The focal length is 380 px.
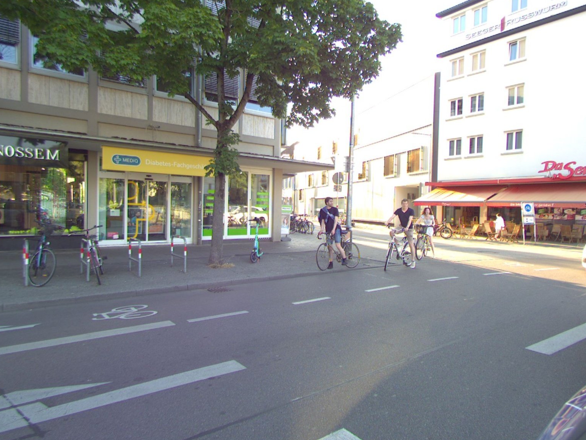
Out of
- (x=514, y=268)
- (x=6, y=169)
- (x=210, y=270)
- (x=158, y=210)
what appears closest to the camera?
(x=210, y=270)

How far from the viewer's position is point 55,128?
9.45 metres

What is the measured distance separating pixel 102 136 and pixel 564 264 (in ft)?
44.2

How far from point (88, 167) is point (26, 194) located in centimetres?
213

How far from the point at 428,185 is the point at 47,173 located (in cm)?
2631

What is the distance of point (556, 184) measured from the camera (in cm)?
2272

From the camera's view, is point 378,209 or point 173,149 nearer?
point 173,149

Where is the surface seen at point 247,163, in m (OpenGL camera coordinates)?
(-1.82, 2.17, -15.07)

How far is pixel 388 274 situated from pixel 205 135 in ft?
27.9

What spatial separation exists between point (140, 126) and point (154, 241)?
150 inches

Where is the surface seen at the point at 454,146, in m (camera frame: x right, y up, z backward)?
(11.94, 5.25, -28.70)

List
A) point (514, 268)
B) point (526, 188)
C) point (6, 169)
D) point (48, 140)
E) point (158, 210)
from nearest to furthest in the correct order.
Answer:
1. point (48, 140)
2. point (514, 268)
3. point (6, 169)
4. point (158, 210)
5. point (526, 188)

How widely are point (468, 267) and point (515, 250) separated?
609 cm

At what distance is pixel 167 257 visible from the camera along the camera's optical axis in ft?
34.5

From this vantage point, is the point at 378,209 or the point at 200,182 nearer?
the point at 200,182

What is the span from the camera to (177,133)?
13.4 metres

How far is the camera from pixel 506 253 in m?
14.1

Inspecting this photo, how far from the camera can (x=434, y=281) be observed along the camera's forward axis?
27.9ft

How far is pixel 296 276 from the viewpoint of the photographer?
8.97 m

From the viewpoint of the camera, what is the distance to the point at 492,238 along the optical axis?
22.4m

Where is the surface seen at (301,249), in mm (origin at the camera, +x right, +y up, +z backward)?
(294, -1011, -13610)

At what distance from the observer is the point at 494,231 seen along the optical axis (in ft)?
73.0
